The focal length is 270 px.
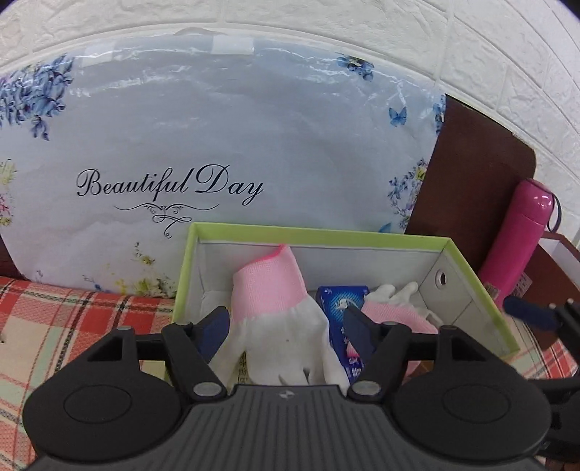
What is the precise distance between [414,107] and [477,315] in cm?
20.7

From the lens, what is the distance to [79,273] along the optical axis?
0.801 feet

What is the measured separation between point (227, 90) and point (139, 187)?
0.353 feet

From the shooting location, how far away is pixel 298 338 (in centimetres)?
19.8

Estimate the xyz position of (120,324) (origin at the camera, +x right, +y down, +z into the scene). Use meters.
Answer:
(-0.167, 0.081, 0.228)

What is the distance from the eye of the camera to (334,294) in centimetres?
26.4

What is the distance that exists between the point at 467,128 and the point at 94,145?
0.340 meters

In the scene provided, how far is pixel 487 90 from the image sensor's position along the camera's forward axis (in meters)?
0.196

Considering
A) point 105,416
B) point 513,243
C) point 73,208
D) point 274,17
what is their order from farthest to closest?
point 513,243, point 73,208, point 274,17, point 105,416

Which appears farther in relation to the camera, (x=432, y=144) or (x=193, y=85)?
(x=432, y=144)

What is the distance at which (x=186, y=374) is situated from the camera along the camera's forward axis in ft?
0.215

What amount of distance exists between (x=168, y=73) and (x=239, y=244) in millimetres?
158

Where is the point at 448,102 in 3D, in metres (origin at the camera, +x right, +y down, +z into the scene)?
(0.149, -0.130, 0.188)

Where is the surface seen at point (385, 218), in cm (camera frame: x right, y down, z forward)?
(9.8, -2.7, 25.4)

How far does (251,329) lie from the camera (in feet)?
0.685

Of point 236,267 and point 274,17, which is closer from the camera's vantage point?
point 274,17

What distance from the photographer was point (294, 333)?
0.201m

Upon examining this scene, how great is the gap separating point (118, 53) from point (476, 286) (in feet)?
1.235

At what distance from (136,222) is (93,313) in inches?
4.62

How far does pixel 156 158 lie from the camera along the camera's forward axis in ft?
0.618

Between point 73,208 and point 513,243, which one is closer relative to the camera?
point 73,208

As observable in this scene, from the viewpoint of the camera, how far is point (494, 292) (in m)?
0.289

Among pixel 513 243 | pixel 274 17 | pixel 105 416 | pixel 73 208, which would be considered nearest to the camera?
pixel 105 416
